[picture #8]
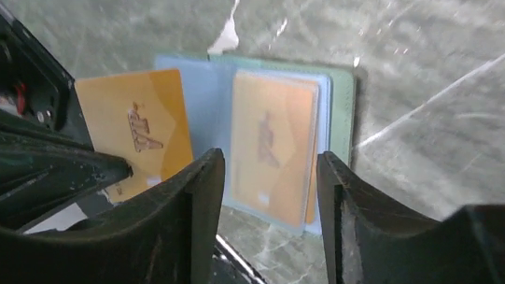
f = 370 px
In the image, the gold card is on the left.
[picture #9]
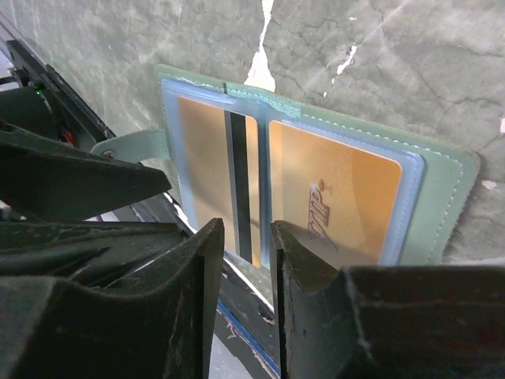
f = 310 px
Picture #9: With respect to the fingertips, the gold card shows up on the right side of the frame.
